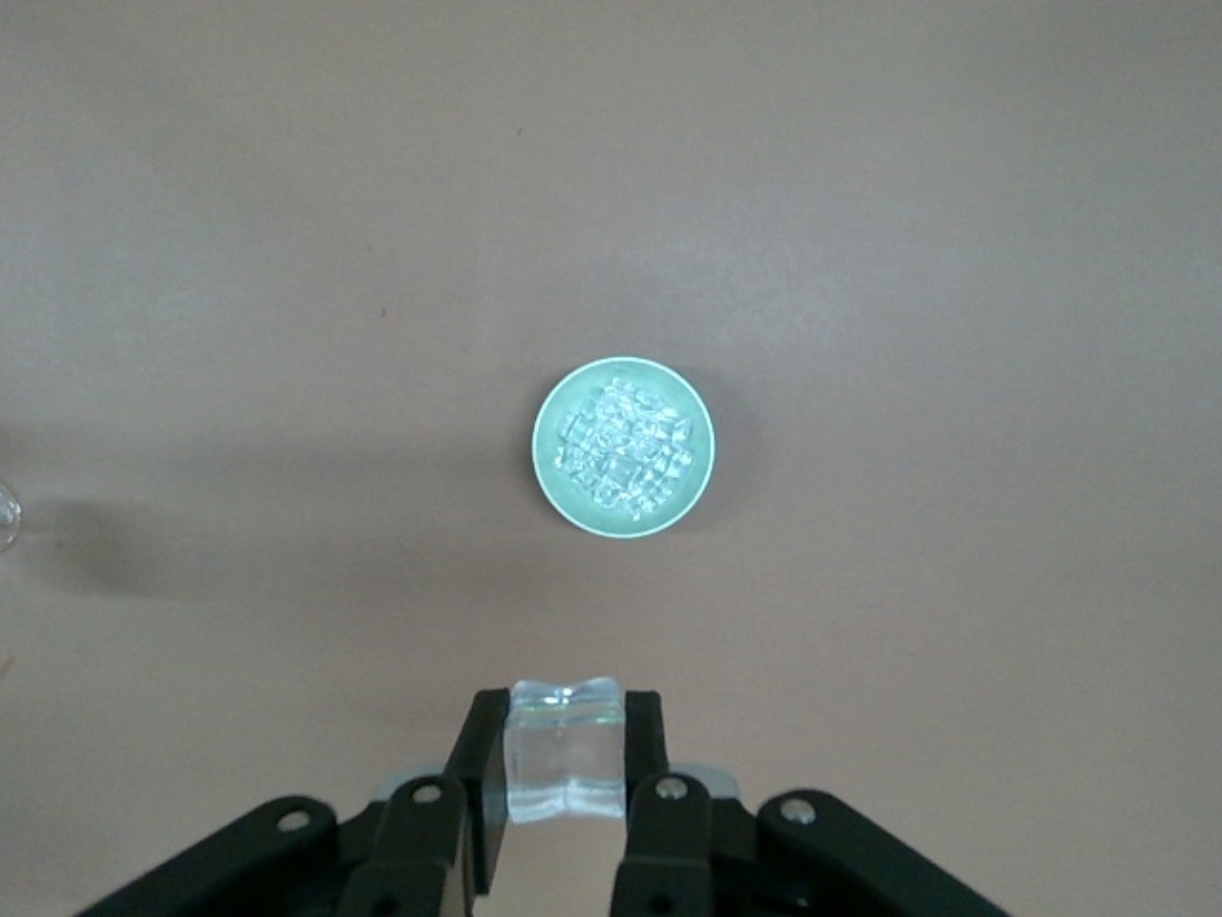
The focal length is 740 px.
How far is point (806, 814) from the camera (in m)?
0.107
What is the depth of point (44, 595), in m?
0.619
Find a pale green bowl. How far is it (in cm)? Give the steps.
Location: (548, 480)
Opposite edges: (531, 447), (715, 447)
Size in the image = 715 − 531 = 184 px
Actual size ≈ 14.0 cm
Depth = focal length × actual size ÷ size in the image = 740 × 14.0 ÷ 184 = 56.3 cm
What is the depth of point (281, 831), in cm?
10.5
